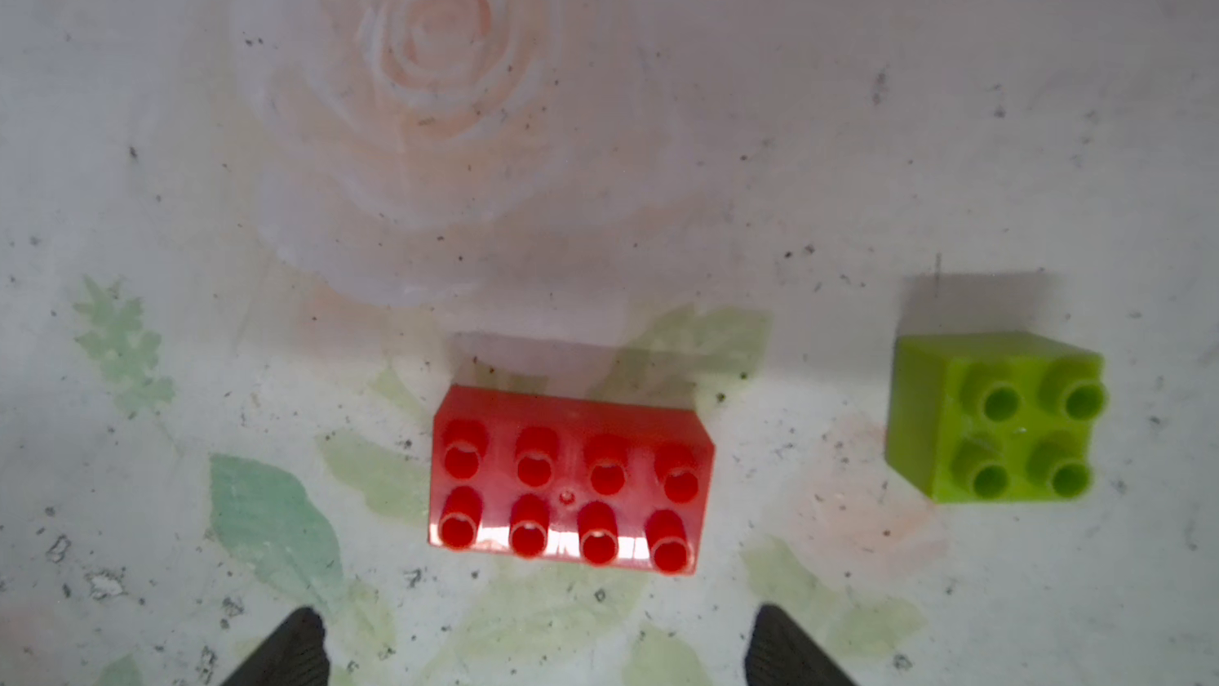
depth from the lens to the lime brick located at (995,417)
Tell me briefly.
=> Looks like 4.6 inches.
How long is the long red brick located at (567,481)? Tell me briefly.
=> Looks like 2.5 inches.
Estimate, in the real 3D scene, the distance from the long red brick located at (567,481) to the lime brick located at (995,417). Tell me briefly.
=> Roughly 3.6 inches in a straight line.
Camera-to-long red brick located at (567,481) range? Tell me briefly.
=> 5.0 inches or so.
